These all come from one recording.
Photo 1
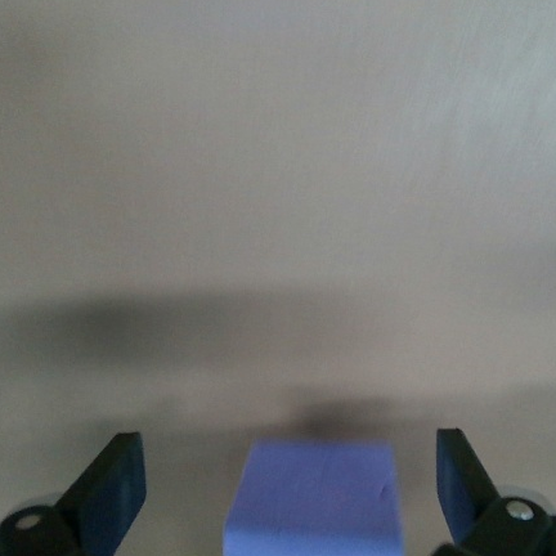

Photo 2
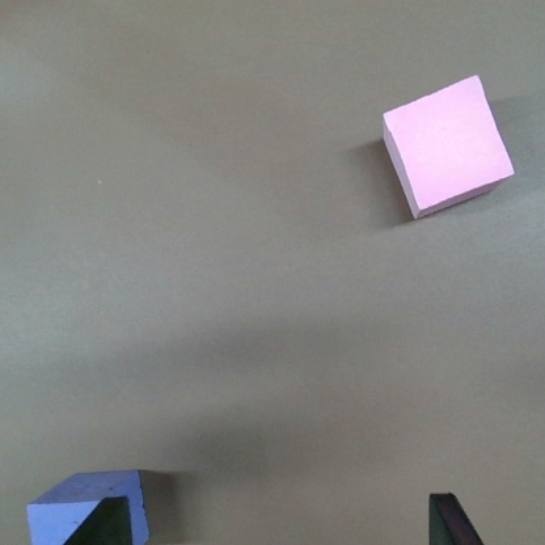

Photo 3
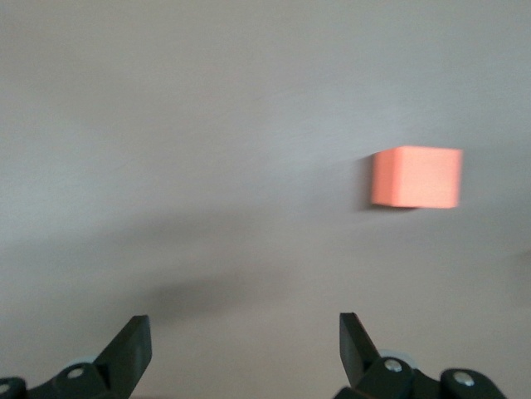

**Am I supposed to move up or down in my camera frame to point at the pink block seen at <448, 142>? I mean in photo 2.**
up

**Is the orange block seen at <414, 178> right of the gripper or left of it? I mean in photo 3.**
right

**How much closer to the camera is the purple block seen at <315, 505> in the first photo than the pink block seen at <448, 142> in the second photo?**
0.149m

